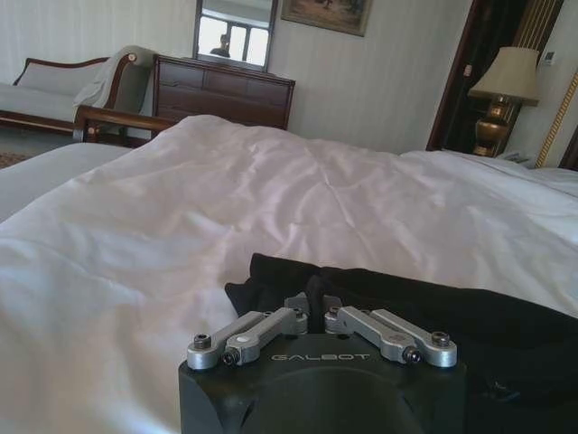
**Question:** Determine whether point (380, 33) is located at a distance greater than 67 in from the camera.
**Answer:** Yes

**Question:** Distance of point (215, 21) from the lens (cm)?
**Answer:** 317.5 cm

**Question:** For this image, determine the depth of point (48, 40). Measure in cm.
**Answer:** 312.1 cm

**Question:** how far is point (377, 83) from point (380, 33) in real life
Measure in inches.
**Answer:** 17.8 in

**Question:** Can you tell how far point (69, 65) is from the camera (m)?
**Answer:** 3.152 m

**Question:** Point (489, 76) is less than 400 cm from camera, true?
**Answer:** Yes

